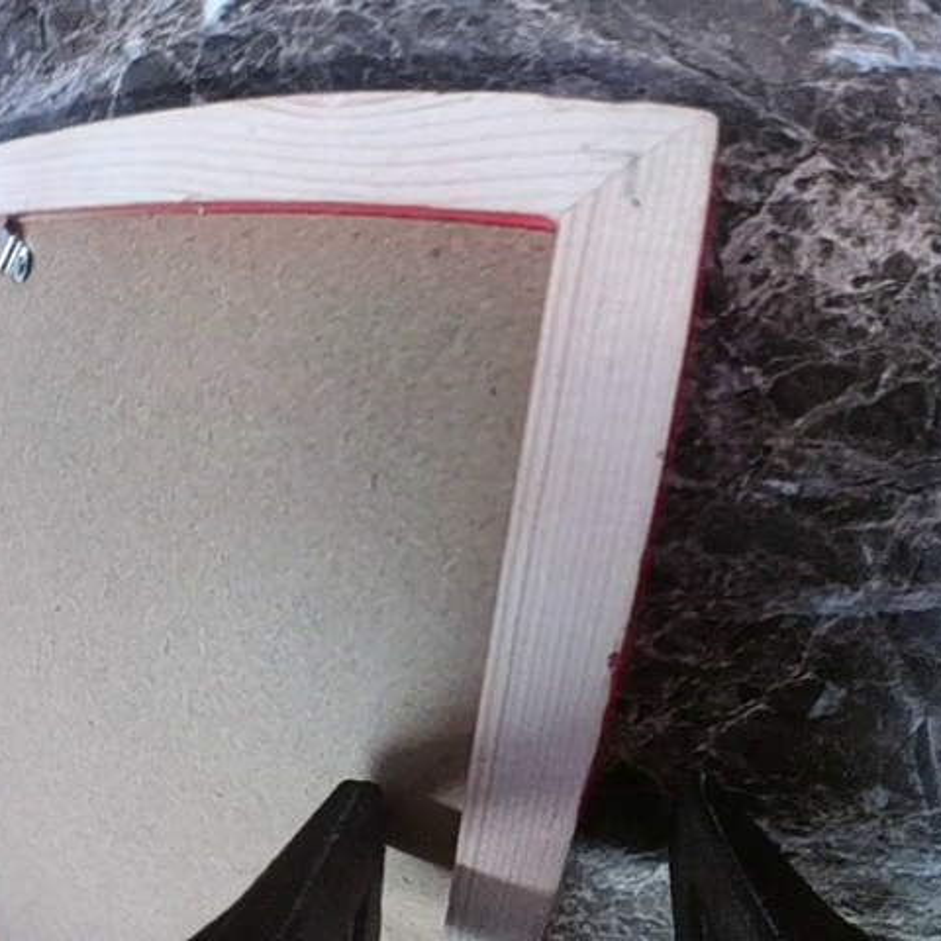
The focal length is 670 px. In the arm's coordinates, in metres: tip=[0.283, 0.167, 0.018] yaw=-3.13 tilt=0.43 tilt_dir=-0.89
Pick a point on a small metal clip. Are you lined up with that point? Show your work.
Small metal clip: at (14, 259)
Spot straight below the gripper: (528, 812)
Error right in the picture ≈ -0.115 m
Error up in the picture ≈ 0.096 m
Picture right, in the arm's axes = (cos(yaw), sin(yaw)) = (cos(-3.13), sin(-3.13)) = (-1.000, -0.012)
Picture up, in the arm's axes = (-sin(yaw), cos(yaw)) = (0.012, -1.000)
Move = error right × picture right + error up × picture up = -0.115 × (-1.000, -0.012) + 0.096 × (0.012, -1.000) = (0.116, -0.095) m
Target = tip + move = (0.283, 0.167) + (0.116, -0.095) = (0.399, 0.072) m
Length of the move = √(0.116² + (-0.095)²) = 0.150 m
Lined up (within 0.02 m)? 0.150 ≥ 0.02, so no
